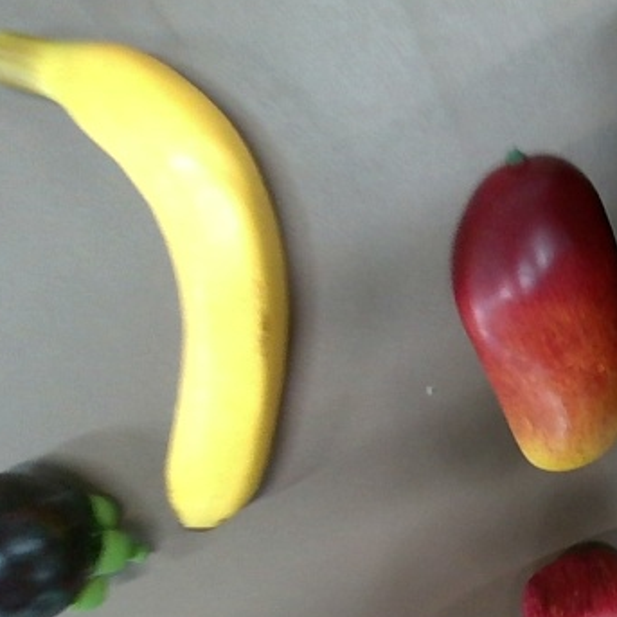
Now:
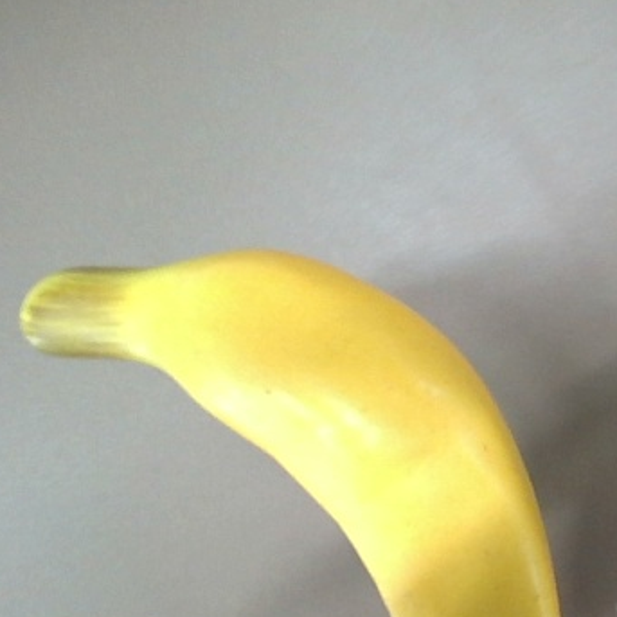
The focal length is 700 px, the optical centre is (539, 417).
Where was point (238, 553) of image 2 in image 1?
out of view
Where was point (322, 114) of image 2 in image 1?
out of view
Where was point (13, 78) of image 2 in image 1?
out of view
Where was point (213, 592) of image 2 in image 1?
out of view
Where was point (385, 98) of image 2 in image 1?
out of view
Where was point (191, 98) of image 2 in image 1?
out of view
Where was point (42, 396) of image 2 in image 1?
out of view
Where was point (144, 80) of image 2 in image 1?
out of view
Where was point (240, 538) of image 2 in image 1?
out of view
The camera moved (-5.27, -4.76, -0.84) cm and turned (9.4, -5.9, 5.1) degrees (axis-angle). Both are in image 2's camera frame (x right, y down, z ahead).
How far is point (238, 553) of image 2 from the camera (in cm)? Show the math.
In image 1: out of view, so can't triangulate
Depth by eye ≈ 30.1 cm
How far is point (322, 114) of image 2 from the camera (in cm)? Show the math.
In image 1: out of view, so can't triangulate
Depth by eye ≈ 26.1 cm
